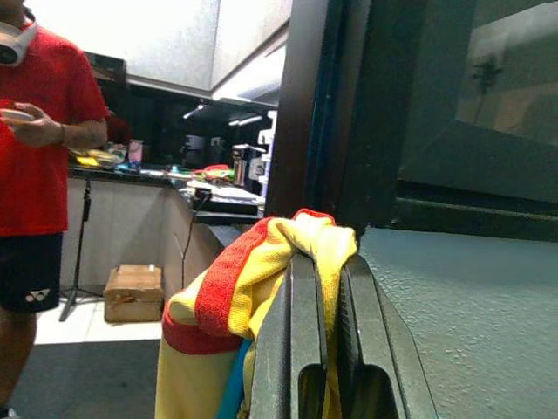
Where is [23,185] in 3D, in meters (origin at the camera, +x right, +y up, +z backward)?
(-0.696, 0.053, -0.954)

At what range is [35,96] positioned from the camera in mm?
960

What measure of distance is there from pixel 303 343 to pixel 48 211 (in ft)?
3.776

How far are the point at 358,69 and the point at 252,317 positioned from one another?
183 mm

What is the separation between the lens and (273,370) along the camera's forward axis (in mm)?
65

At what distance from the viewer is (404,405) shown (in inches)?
2.41

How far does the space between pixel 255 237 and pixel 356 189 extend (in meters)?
0.141

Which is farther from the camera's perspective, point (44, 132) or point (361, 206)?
point (44, 132)

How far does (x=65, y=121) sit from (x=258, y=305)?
1174mm

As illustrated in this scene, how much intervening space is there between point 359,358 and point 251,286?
39 mm

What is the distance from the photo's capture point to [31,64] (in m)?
0.947

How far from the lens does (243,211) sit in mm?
966

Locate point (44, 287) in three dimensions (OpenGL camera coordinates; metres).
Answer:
(-0.693, -0.244, -1.030)

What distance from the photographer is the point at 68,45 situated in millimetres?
1021

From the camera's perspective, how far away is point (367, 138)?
0.754ft

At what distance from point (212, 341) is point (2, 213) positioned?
109.4 cm

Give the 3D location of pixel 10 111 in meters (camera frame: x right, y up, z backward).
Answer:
(-0.688, 0.240, -0.898)

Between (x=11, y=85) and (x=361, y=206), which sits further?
(x=11, y=85)

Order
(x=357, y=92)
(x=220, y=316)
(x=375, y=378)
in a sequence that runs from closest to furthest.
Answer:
(x=375, y=378) → (x=220, y=316) → (x=357, y=92)

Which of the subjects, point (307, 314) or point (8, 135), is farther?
point (8, 135)

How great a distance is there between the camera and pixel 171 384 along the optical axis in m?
0.117

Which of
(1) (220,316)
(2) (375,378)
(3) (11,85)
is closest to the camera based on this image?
(2) (375,378)

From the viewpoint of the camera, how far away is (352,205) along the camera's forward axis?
0.769ft
